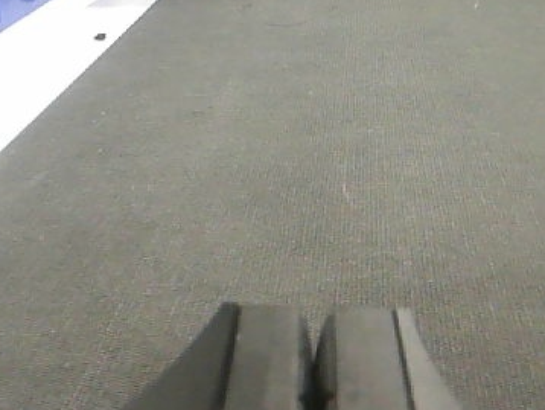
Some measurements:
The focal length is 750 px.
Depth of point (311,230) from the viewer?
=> About 40.2 centimeters.
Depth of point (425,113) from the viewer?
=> About 54.2 centimeters.
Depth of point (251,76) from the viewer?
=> About 64.3 centimeters.
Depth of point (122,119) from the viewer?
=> About 56.0 centimeters.
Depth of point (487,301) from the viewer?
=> About 33.9 centimeters.
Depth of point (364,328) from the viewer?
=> About 10.5 centimeters.
